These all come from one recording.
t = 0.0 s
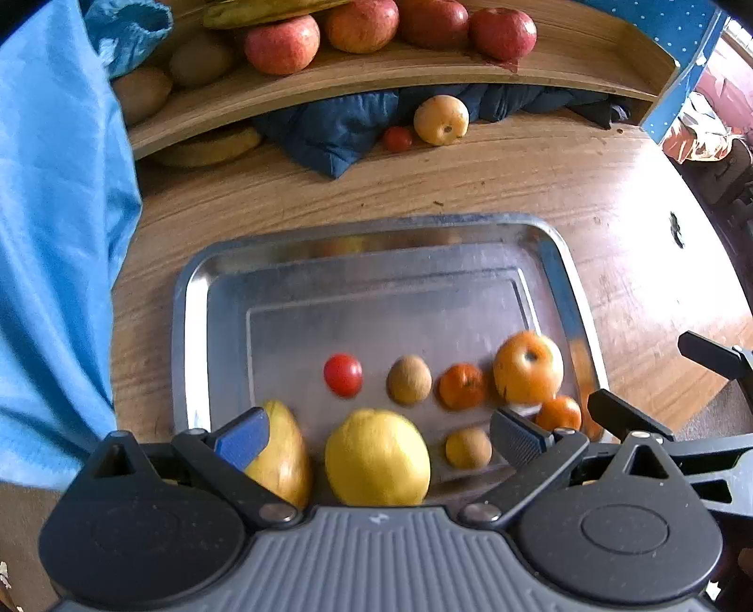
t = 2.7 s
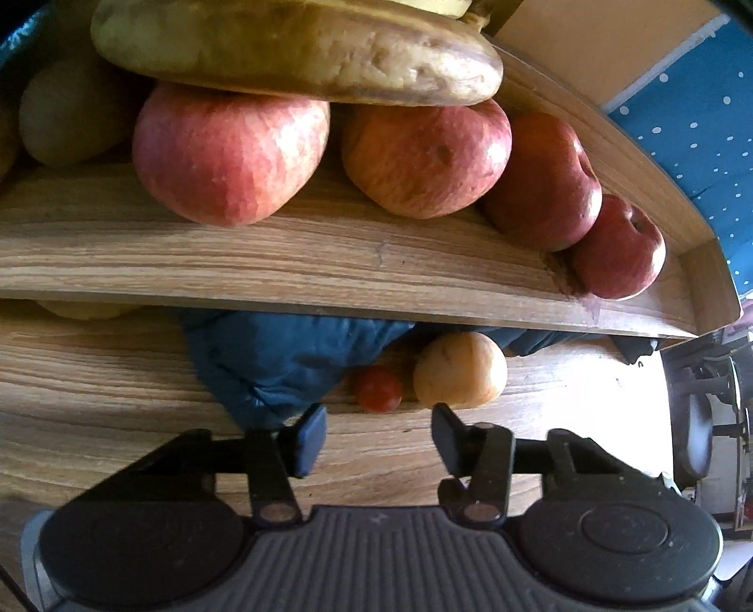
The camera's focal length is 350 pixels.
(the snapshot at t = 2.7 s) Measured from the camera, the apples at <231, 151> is 7 cm away.
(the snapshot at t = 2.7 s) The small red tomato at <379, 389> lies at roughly 18 cm from the camera.
